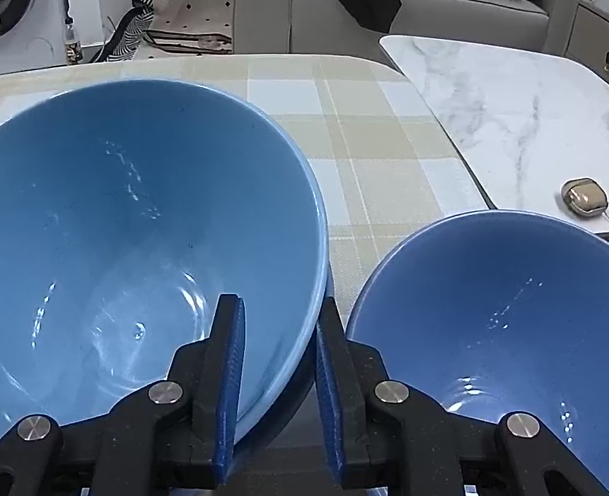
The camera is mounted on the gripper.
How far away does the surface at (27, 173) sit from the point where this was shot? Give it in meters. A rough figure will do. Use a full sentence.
The surface at (27, 173) sits 0.18 m from the camera.
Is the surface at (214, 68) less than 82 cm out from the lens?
yes
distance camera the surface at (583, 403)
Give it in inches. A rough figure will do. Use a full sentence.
Looking through the camera, the surface at (583, 403) is about 7 in away.
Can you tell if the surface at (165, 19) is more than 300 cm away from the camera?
no
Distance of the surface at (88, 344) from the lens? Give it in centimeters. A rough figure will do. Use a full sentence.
From the lens, the surface at (88, 344) is about 19 cm away.
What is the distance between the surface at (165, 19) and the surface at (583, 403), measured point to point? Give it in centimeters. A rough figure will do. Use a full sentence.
The distance separating the surface at (165, 19) and the surface at (583, 403) is roughly 234 cm.
